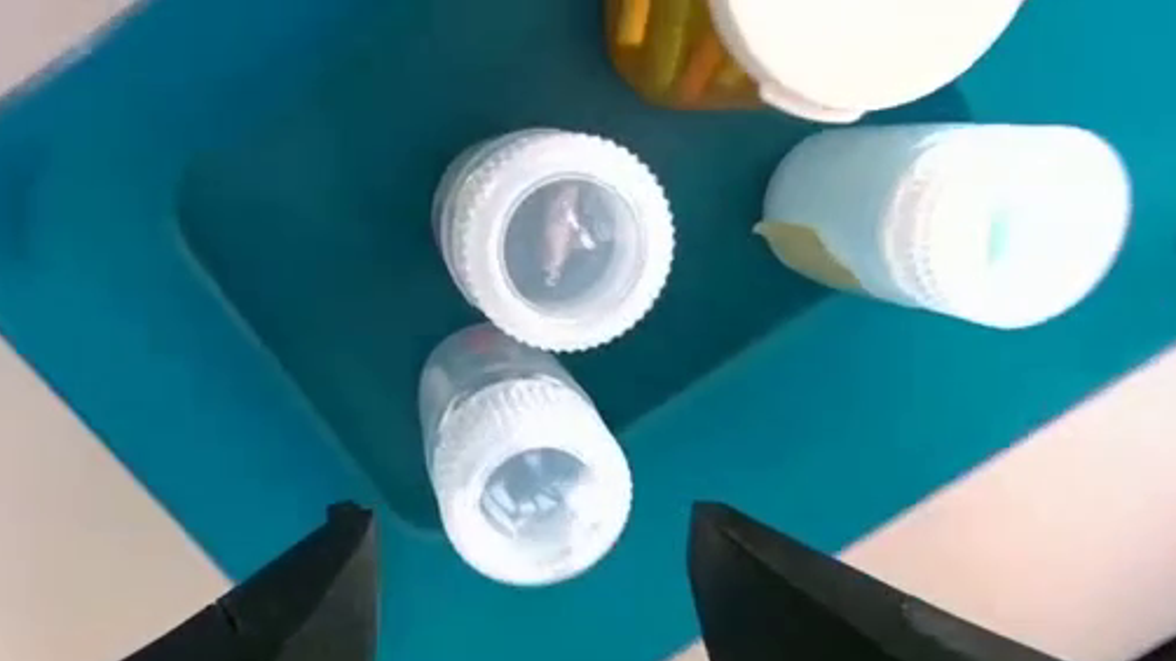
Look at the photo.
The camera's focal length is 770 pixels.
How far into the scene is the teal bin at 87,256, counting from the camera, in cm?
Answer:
12.6cm.
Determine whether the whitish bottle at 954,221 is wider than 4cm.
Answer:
No.
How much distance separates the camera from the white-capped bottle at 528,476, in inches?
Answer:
4.8in.
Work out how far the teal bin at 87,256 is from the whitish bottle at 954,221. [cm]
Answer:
13.9cm.
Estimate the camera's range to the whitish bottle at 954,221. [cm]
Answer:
11.9cm.
